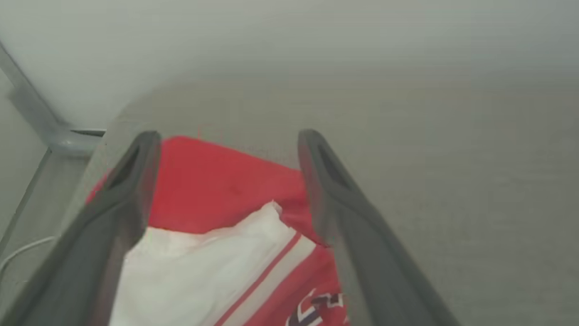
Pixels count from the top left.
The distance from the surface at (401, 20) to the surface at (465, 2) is 8 cm.
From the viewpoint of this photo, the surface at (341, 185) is 9 cm away.
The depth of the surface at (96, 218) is 7 cm.
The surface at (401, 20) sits 47 cm from the camera.
